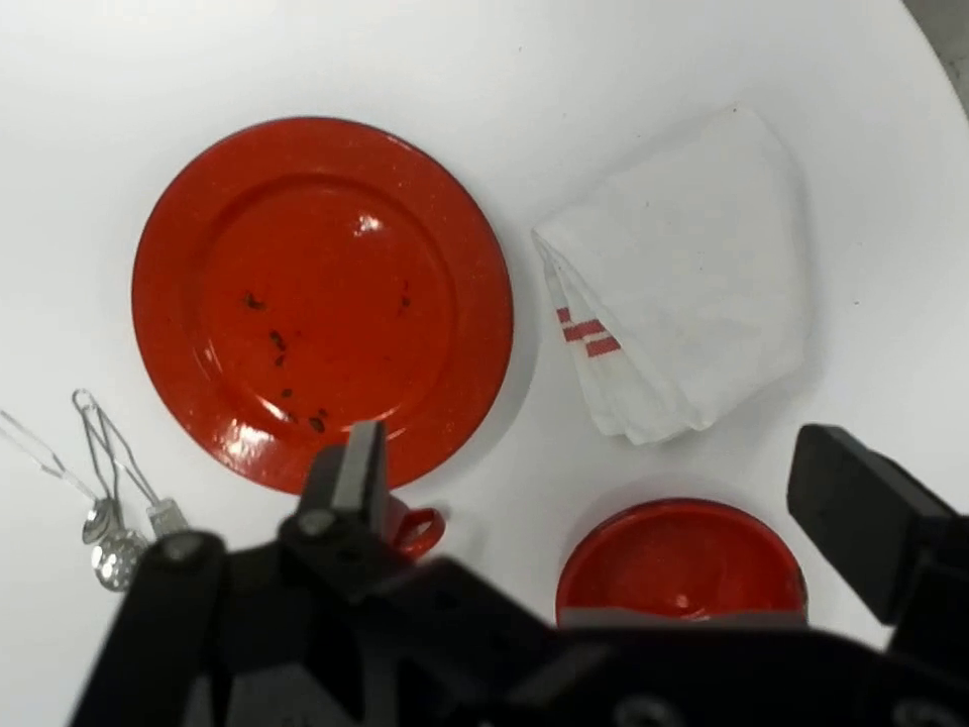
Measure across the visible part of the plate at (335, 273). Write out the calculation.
True size ≈ 26.4 cm
Edges: (132, 315), (511, 292)
Apparent size = sqrt((511 - 132)^2 + (315 - 292)^2) = 380 px
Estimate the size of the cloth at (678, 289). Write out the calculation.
True size ≈ 16.9 cm
Edges: (572, 353), (800, 217)
Apparent size = sqrt((800 - 572)^2 + (353 - 217)^2) = 265 px
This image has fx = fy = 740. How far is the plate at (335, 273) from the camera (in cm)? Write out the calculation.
Distance from the camera = focal length * true size / apparent size = 740 * 26.4 / 380 = 51.4 cm
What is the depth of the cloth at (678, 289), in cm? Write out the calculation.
Distance from the camera = focal length * true size / apparent size = 740 * 16.9 / 265 = 47.2 cm
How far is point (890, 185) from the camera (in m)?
0.467
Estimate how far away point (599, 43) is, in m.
0.463
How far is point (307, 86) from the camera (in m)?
0.490
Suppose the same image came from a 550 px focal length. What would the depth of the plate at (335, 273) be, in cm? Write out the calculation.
Distance from the camera = focal length * true size / apparent size = 550 * 26.4 / 380 = 38.2 cm
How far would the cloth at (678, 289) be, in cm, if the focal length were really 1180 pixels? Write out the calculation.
Distance from the camera = focal length * true size / apparent size = 1180 * 16.9 / 265 = 75.3 cm
